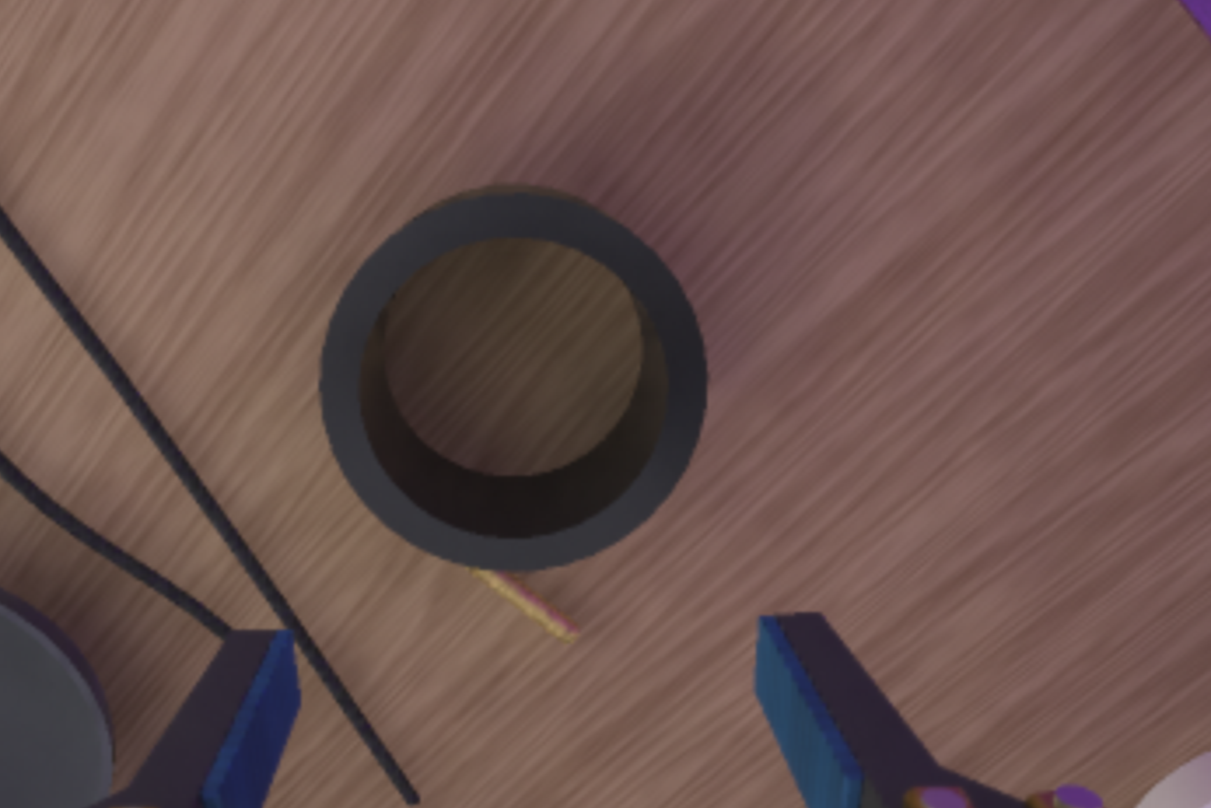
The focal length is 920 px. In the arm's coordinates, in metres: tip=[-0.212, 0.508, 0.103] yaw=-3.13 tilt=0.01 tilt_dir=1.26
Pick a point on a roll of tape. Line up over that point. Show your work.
Roll of tape: at (537, 501)
Spot straight below the gripper: (518, 430)
Gap right in the image ≈ 0.005 m
Gap up in the image ≈ -0.015 m
Image right, in the arm's axes = (cos(yaw), sin(yaw)) = (cos(-3.13), sin(-3.13)) = (-1.000, -0.012)
Image up, in the arm's axes = (-sin(yaw), cos(yaw)) = (0.012, -1.000)
Move = gap right · image right + gap up · image up = 0.005 · (-1.000, -0.012) + (-0.015) · (0.012, -1.000) = (-0.005, 0.015) m
New position = tip + move = (-0.212, 0.508) + (-0.005, 0.015) = (-0.217, 0.523) m
Distance to move = √((-0.005)² + 0.015²) = 0.016 m
Lined up to begin with (within 0.02 m)? 0.016 < 0.02, so yes
